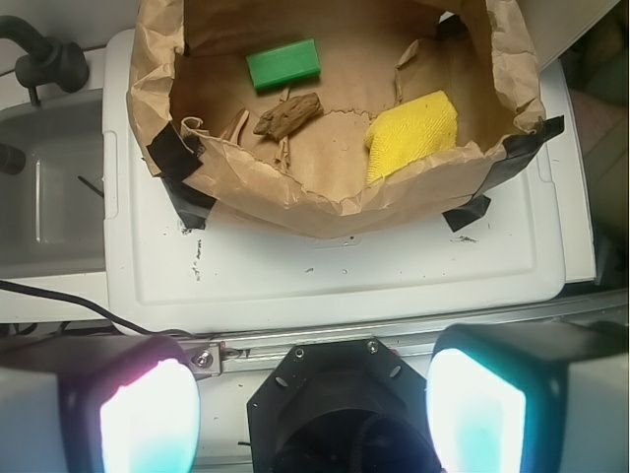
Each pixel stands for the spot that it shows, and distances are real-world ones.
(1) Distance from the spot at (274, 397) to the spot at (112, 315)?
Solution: Approximately 16.3 cm.
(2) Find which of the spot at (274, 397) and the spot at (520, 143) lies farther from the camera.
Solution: The spot at (274, 397), it's more distant.
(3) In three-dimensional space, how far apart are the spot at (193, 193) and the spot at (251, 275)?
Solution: It comes to 11.2 cm.
